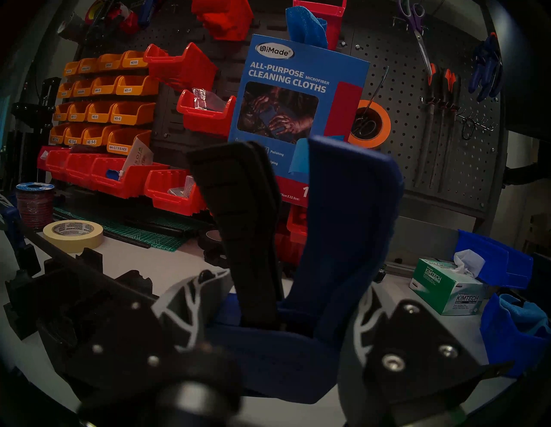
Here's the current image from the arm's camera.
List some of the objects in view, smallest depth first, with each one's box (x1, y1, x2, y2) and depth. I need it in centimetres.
red plastic bin: [293, 0, 347, 51], 33.0 cm
beige masking tape roll: [43, 220, 104, 253], 35.2 cm
red plastic bin: [287, 205, 307, 244], 35.4 cm
red plastic bin: [176, 90, 236, 138], 37.6 cm
red plastic bin: [191, 0, 254, 41], 38.6 cm
red plastic bin: [143, 43, 218, 91], 40.5 cm
red plastic bin: [144, 169, 207, 216], 40.6 cm
red plastic bin: [91, 158, 169, 199], 41.5 cm
orange tape roll: [348, 99, 391, 148], 42.9 cm
red plastic bin: [65, 153, 114, 190], 43.7 cm
green cutting mat: [54, 207, 205, 252], 44.5 cm
orange plastic bin: [86, 101, 116, 123], 51.7 cm
orange plastic bin: [110, 101, 156, 126], 51.8 cm

